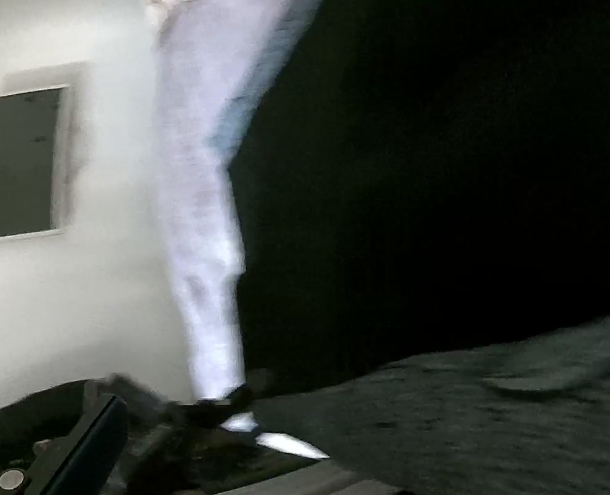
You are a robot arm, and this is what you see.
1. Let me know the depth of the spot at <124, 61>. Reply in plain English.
Approximately 148.7cm.
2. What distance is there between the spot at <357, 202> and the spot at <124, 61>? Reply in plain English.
Roughly 176.3cm in a straight line.
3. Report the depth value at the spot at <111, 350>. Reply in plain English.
Maybe 112.6cm.
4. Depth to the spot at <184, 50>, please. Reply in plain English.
I'd estimate 62.6cm.
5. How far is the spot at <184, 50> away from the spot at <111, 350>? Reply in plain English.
Straight line: 97.6cm.
